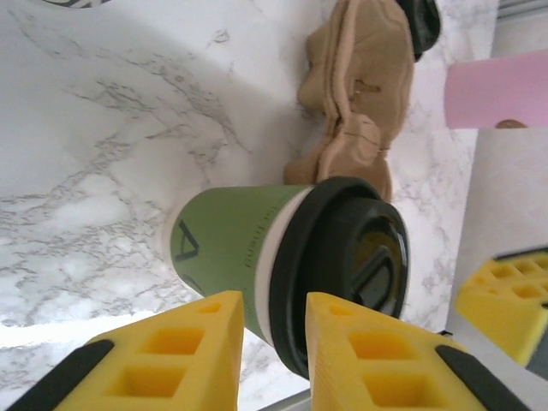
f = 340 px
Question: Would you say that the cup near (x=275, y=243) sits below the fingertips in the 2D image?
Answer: no

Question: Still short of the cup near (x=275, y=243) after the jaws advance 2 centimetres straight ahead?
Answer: yes

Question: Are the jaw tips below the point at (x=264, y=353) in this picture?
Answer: no

